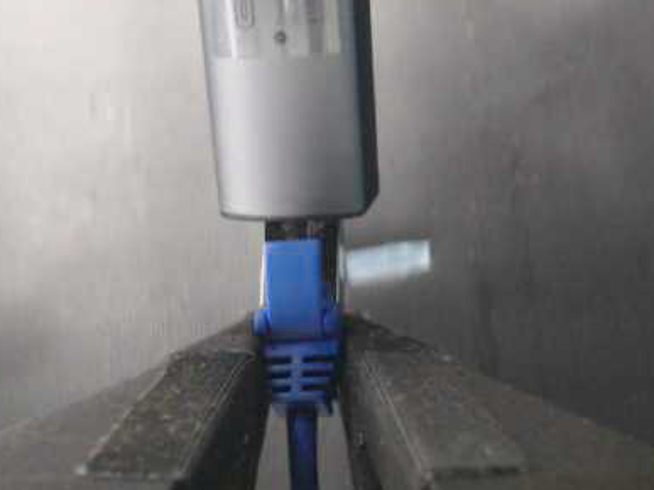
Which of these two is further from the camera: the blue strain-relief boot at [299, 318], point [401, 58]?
Point [401, 58]

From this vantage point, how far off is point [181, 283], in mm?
181 millimetres

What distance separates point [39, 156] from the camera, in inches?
7.7 inches

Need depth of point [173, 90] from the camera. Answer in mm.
195 millimetres

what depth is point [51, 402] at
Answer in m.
0.177 metres

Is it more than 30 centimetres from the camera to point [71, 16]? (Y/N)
N

